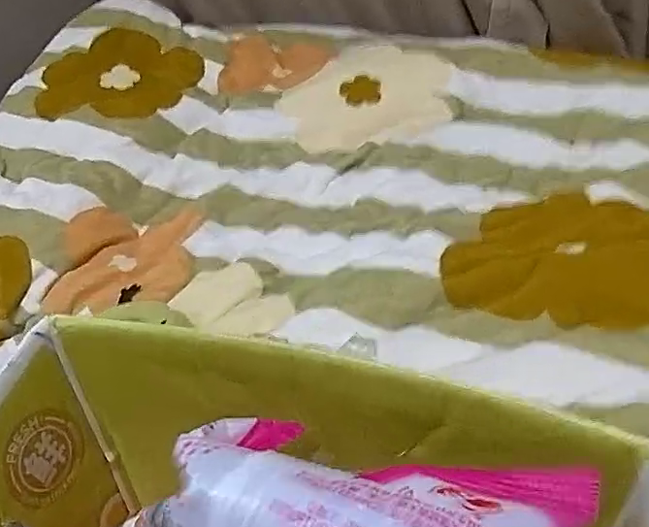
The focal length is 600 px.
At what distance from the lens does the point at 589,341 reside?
0.521 meters

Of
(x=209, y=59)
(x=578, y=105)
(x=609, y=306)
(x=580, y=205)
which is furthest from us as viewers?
(x=209, y=59)

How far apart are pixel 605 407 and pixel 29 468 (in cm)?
44.5

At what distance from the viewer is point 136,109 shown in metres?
0.932

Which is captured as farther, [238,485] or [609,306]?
[609,306]

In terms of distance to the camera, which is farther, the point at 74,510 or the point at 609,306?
the point at 609,306

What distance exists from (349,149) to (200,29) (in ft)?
1.675

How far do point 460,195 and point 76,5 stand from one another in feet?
3.228

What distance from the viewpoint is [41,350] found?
8.73 inches

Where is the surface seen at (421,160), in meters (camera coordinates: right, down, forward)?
(0.127, -0.140, 0.782)

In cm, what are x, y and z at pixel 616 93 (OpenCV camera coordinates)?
(42.8, -27.5, 79.4)

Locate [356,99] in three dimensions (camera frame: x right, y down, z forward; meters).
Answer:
(0.049, -0.250, 0.879)

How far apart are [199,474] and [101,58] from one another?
1.060 metres

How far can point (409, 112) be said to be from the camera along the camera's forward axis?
0.849 metres

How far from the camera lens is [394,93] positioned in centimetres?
87.2

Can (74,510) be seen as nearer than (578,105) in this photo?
Yes

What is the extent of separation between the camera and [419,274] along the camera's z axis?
626mm

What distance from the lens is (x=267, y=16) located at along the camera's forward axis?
1222 millimetres

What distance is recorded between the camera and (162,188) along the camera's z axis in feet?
2.770

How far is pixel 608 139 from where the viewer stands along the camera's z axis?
74.1cm

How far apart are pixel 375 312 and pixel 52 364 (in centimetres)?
41.7

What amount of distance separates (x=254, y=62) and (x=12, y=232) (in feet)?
1.674

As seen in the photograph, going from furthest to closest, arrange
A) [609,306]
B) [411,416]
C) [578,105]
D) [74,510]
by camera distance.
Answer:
[578,105]
[609,306]
[74,510]
[411,416]
